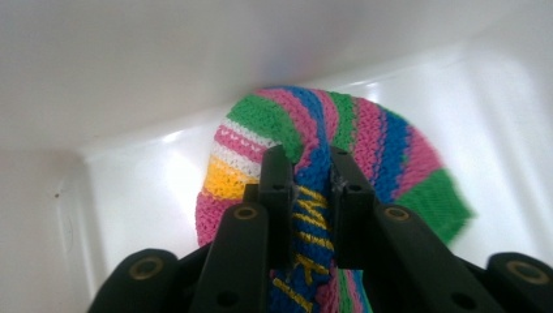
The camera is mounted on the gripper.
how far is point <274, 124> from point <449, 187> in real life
78 mm
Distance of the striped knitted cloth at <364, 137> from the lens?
121 mm
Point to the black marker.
not in this picture
